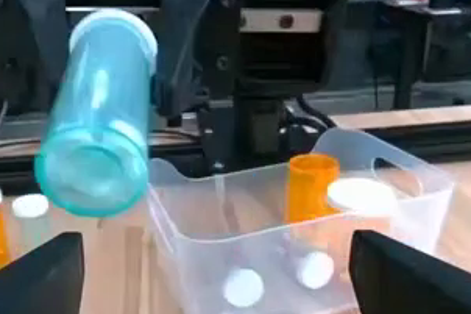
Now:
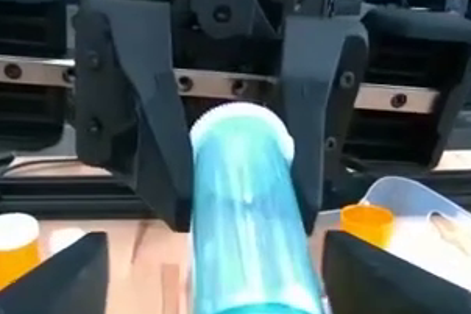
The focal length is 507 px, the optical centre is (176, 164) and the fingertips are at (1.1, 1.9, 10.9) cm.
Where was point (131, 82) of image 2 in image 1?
[27, 11]
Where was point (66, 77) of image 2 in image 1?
out of view
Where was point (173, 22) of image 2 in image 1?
out of view
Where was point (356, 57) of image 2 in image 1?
out of view
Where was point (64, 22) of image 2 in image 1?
out of view
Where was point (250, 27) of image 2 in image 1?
out of view
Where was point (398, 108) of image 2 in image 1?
[286, 29]
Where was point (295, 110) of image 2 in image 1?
[174, 27]
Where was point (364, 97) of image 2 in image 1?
[252, 20]
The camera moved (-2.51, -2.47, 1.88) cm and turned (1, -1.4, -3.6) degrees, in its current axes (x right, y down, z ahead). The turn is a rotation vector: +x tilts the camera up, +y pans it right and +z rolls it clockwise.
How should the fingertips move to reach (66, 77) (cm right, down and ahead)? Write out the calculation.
In image 1: out of view, so can't triangulate
Depth by eye ≈ 17.6 cm
Right of the camera = (x - centre x) × depth / focal length = (66 - 176) × 17.6 / 507 = -3.8 cm
Down from the camera = (y - centre y) × depth / focal length = (77 - 164) × 17.6 / 507 = -3.0 cm
From the fingertips = (right, down, depth) - fingertips = (-3.8, -3.0, 17.6) - (1.1, 1.9, 10.9) = (-4.9, -4.9, 6.7) cm
Between the fingers? no
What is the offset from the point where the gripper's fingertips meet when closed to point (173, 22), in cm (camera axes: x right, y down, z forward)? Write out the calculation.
In image 1: out of view, so can't triangulate
Depth by eye ≈ 17.4 cm
Right of the camera = (x - centre x) × depth / focal length = (173 - 176) × 17.4 / 507 = -0.1 cm
Down from the camera = (y - centre y) × depth / focal length = (22 - 164) × 17.4 / 507 = -4.9 cm
From the fingertips = (right, down, depth) - fingertips = (-0.1, -4.9, 17.4) - (1.1, 1.9, 10.9) = (-1.2, -6.8, 6.5) cm
Between the fingers? no
